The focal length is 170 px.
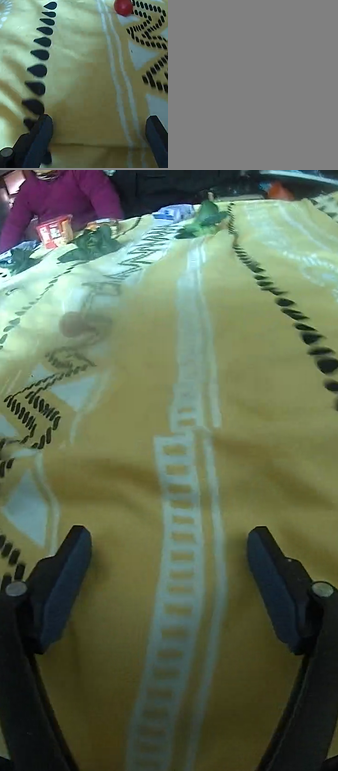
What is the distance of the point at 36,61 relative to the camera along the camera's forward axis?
0.506 ft

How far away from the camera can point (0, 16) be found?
19.2 centimetres

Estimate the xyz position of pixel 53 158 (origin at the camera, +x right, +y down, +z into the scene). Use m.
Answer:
(-0.022, 0.051, 0.108)

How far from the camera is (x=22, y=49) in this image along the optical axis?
0.157 meters

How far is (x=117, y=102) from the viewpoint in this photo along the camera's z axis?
0.426 ft

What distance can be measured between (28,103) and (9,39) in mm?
80

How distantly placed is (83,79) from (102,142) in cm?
5.7

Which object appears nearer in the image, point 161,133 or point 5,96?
point 161,133

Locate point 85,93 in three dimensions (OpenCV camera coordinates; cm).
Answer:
(0.1, 0.7, 13.6)

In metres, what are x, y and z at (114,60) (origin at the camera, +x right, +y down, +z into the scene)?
(0.029, -0.023, 0.162)

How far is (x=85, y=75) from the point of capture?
0.486 feet

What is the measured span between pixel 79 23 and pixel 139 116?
13.2 cm

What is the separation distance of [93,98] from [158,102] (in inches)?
2.07

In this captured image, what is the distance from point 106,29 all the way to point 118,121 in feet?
0.385

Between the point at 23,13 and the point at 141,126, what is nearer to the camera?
the point at 141,126

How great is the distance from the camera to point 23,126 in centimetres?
11.5

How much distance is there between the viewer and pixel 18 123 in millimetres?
116

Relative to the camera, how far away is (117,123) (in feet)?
0.386

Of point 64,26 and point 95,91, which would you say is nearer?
point 95,91

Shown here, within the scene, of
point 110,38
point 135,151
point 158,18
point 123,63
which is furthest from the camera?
point 158,18

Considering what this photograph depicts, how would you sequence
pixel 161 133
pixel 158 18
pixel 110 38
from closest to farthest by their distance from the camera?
pixel 161 133 < pixel 110 38 < pixel 158 18

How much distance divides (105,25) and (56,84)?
0.340 feet

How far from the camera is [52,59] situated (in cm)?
15.7
